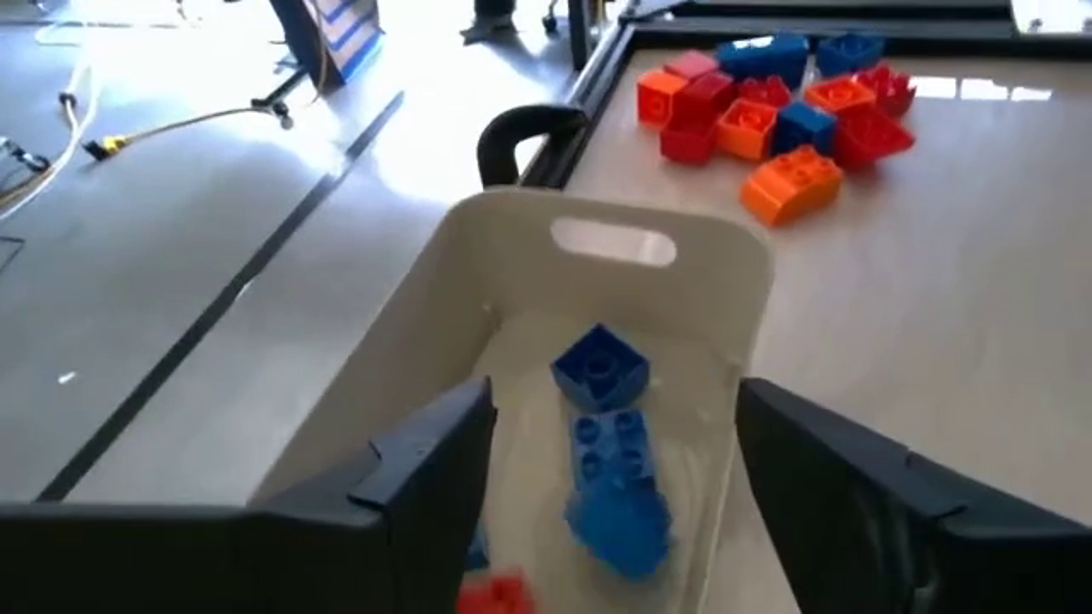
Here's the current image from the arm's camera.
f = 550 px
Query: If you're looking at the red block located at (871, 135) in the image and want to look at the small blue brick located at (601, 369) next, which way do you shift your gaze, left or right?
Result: left
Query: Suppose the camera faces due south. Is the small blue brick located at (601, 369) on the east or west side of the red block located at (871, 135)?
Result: east
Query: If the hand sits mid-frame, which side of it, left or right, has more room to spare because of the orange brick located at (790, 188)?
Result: left
